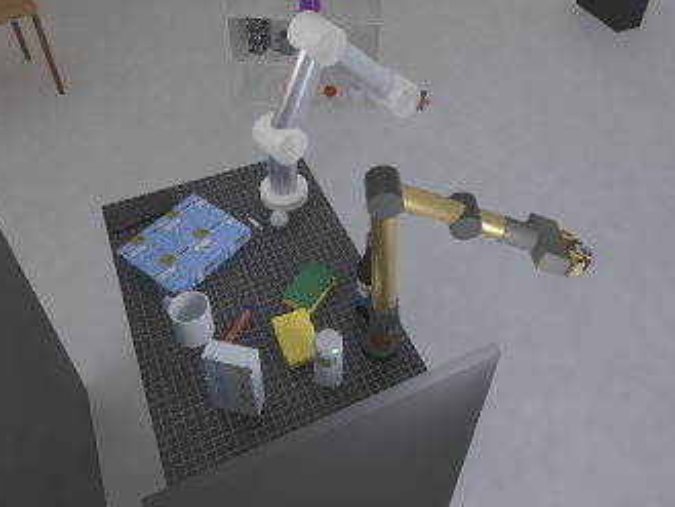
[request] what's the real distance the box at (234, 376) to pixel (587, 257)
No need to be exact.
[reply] Around 0.6 meters
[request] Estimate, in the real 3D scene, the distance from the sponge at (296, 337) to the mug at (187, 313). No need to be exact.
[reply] Around 0.2 meters
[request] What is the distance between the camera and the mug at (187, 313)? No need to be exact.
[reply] Around 1.3 meters
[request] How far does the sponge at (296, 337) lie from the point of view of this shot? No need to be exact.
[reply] Around 1.3 meters
